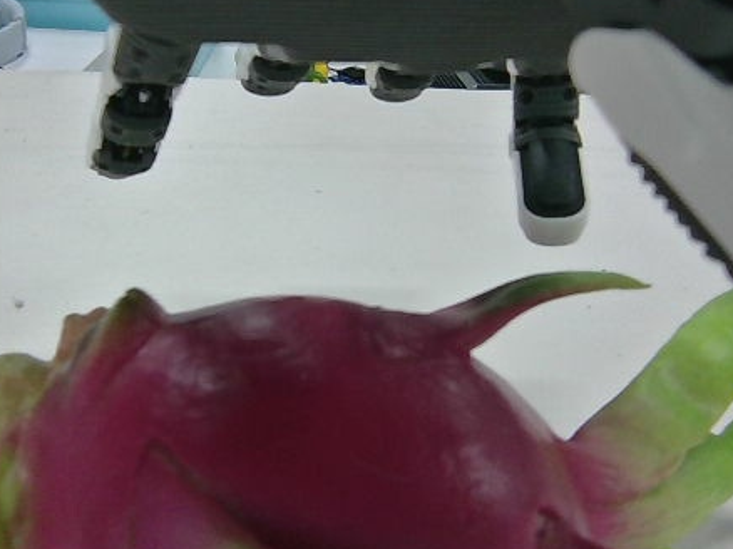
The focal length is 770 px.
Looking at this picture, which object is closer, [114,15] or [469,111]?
[114,15]

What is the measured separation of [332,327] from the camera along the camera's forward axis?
119mm

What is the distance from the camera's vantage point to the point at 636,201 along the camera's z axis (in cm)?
45.8

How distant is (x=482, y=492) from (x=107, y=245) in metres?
0.304

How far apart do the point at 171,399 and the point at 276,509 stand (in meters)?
0.022

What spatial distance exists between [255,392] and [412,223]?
31.1 centimetres

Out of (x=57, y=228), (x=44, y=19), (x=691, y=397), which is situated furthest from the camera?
(x=44, y=19)

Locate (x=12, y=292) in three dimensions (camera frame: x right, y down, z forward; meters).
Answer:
(-0.157, 0.008, 0.336)

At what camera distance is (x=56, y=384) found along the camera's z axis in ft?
0.433

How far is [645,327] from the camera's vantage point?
347 millimetres

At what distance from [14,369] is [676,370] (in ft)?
0.530

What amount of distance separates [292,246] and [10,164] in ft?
0.619

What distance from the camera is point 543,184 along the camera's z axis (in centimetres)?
18.4

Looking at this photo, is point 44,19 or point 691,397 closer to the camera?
point 691,397

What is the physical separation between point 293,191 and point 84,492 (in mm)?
329

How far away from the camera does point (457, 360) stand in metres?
0.124

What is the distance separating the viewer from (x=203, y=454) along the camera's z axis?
0.107 meters

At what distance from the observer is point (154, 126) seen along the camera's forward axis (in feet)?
0.536

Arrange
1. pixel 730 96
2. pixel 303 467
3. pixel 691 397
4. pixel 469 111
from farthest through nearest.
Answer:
pixel 469 111, pixel 691 397, pixel 303 467, pixel 730 96

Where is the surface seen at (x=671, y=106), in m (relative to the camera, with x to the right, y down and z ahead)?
(0.031, -0.017, 0.079)

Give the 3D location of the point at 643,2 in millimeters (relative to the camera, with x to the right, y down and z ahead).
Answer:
(26, -26, 75)

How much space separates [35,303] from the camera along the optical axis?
1.082 ft

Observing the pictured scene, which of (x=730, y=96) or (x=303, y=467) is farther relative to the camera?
(x=303, y=467)
